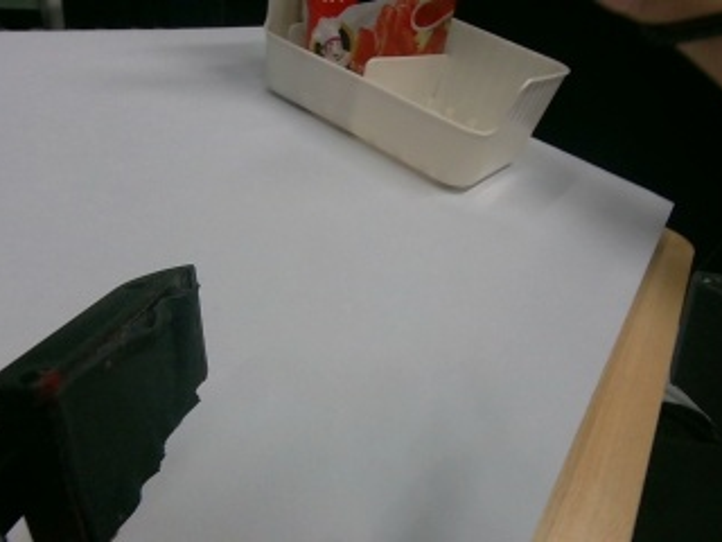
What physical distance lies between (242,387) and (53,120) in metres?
0.238

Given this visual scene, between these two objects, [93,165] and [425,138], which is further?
[425,138]

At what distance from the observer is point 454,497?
0.580ft

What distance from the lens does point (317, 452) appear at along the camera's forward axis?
180 mm

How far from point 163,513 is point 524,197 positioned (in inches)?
13.55

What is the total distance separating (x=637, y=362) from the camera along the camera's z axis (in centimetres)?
29.1

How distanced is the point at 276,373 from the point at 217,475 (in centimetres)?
4.8

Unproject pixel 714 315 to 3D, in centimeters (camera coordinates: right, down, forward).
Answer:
(5.8, 0.7, 7.6)

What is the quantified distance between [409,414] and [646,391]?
0.535ft

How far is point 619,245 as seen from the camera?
37.4 centimetres

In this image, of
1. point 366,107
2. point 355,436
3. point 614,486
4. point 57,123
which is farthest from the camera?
point 366,107

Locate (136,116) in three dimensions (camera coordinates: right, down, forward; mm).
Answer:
(-156, -108, 351)

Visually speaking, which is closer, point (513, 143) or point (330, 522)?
point (330, 522)

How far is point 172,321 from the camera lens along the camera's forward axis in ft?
0.267

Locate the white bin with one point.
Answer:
(445, 107)

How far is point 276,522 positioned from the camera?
158mm

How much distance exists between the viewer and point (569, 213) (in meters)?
0.396

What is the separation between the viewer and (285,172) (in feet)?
1.105
